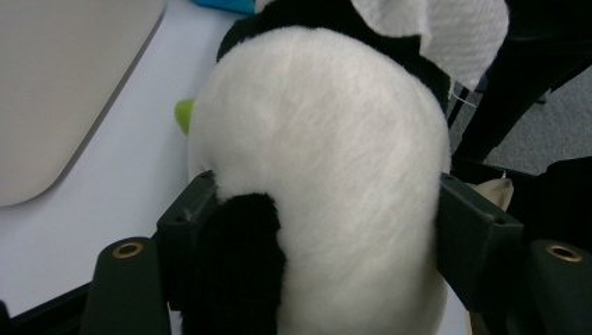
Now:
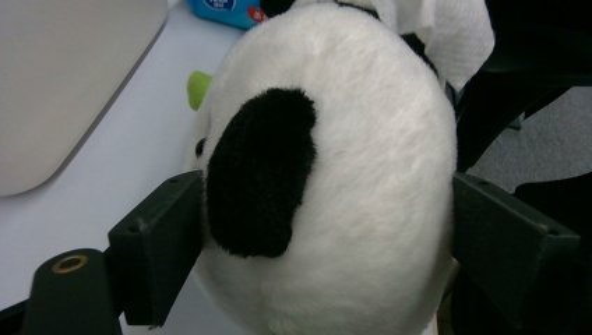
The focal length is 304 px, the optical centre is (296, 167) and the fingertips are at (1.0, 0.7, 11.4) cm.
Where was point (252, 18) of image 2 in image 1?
[253, 2]
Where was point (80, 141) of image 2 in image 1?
[82, 144]
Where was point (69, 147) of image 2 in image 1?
[70, 151]
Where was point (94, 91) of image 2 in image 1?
[92, 90]
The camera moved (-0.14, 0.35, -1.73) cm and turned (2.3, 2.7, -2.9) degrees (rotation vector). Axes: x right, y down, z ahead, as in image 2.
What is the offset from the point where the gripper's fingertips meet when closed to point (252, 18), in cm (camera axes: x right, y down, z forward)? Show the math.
Same point in image 1: (253, 2)
Lens distortion: small
Corrected for the turn = (253, 2) rotated by (-2.3, -2.7, 2.9) degrees = (247, 14)
Shift in x = 247 - 252 = -5 px, too small to triangulate
Depth by eye ≈ 31.4 cm
Right of the camera = (x - centre x) · depth / focal length = (252 - 296) · 31.4 / 304 = -4.5 cm
Down from the camera = (y - centre y) · depth / focal length = (18 - 167) · 31.4 / 304 = -15.4 cm
Offset = (right, down, depth) - fingertips = (-4.5, -15.4, 31.4) - (1.0, 0.7, 11.4) = (-5.5, -16.1, 20.0) cm
Is that point where the fingertips would close? no
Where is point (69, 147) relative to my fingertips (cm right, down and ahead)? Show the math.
Same point in image 1: (70, 151)
Lens distortion: small
Corrected for the turn = (70, 151) rotated by (-2.3, -2.7, 2.9) degrees = (48, 151)
Shift in x = 48 - 69 = -21 px
Pixels from centre = 48 - 296 = -248 px
Depth = (focal length · move right - pixels from centre · move ahead) / shift = (304 · (-0.14) - (-248) · (-1.73)) / (-21) = (-42.56 - 429.04) / (-21) = -471.6 / (-21) = 22.5 cm
Right of the camera ≈ -17.0 cm
Down from the camera ≈ -1.6 cm
Offset = (right, down, depth) - fingertips = (-17.0, -1.6, 22.5) - (1.0, 0.7, 11.4) = (-18.0, -2.3, 11.1) cm
Is that point where the fingertips would close? no
